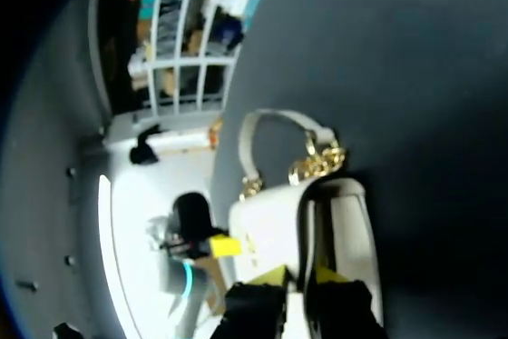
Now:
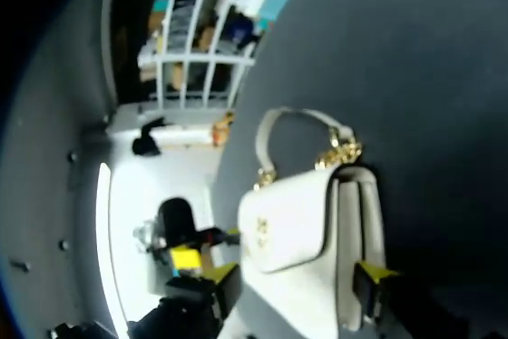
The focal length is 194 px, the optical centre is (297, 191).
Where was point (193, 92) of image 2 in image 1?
[186, 96]
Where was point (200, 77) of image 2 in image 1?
[192, 81]
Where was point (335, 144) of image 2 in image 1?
[311, 152]
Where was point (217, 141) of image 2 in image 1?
[214, 143]
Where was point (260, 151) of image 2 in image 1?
[244, 157]
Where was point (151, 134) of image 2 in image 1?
[148, 141]
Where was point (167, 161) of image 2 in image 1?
[165, 167]
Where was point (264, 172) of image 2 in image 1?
[248, 180]
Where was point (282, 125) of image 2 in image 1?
[264, 128]
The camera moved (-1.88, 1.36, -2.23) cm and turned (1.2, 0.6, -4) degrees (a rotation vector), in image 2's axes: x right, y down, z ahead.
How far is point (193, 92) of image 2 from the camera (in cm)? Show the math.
Same point in image 1: (186, 96)
Lens distortion: too large to triangulate
Estimated depth ≈ 311.8 cm
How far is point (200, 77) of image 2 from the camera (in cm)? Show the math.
Same point in image 1: (192, 81)
Lens distortion: too large to triangulate
Estimated depth ≈ 292.2 cm
